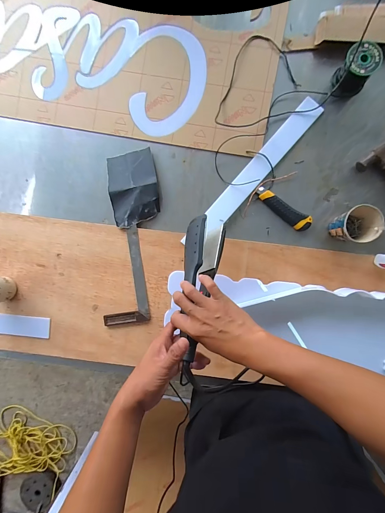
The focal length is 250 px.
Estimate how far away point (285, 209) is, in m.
0.586
